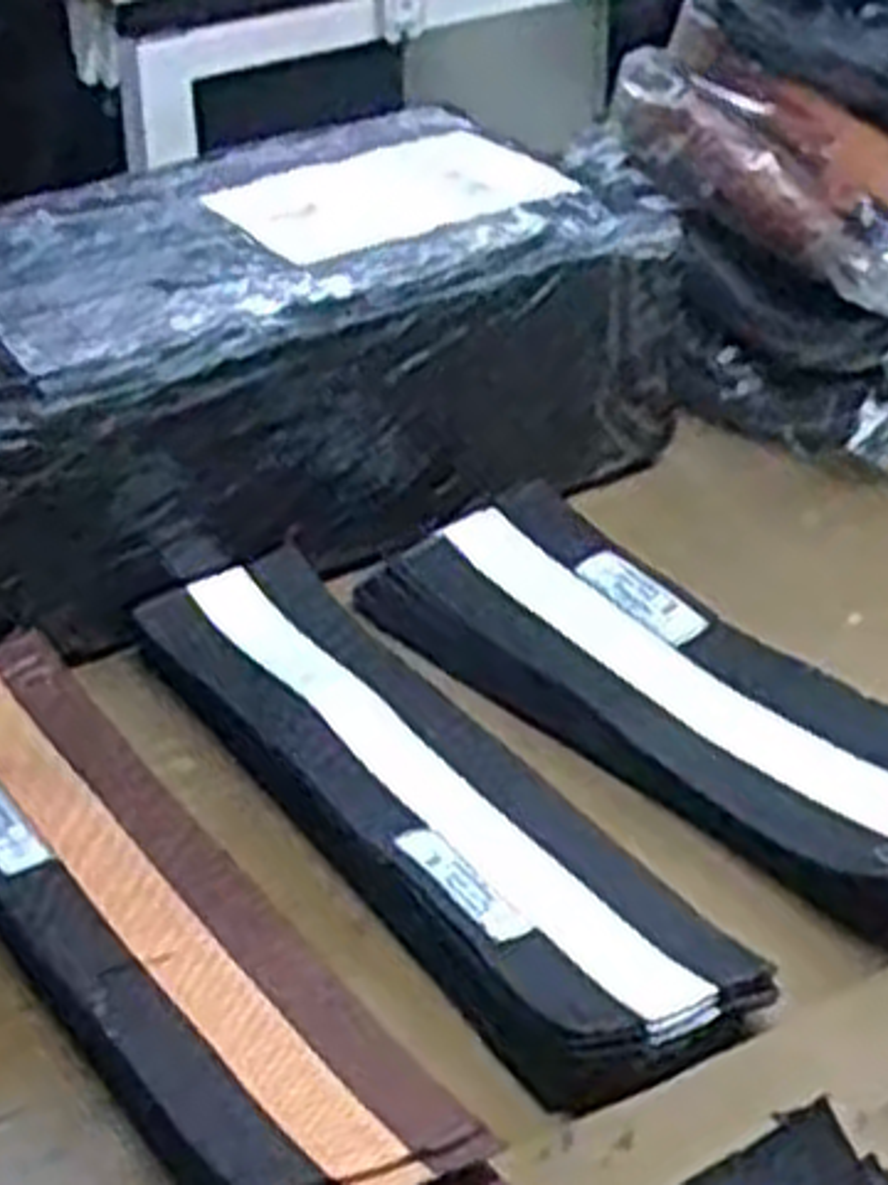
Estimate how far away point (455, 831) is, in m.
0.619
